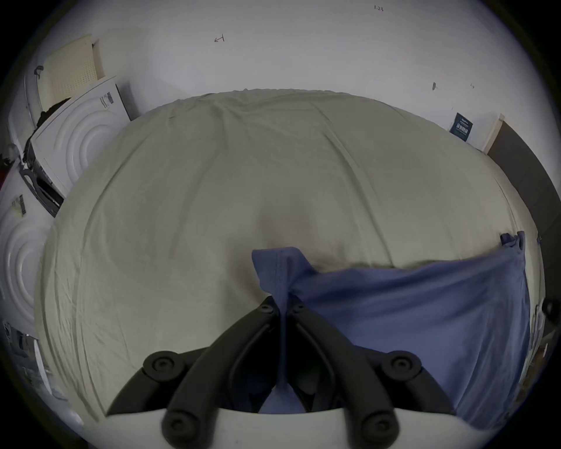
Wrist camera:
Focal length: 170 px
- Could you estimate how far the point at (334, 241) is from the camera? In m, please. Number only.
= 0.140
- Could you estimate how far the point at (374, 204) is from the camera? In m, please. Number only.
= 0.162
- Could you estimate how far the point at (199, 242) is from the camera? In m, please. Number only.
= 0.143
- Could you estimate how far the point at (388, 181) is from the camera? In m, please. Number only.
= 0.184
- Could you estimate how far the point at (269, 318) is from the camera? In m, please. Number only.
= 0.081
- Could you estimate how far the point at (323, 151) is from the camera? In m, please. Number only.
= 0.214
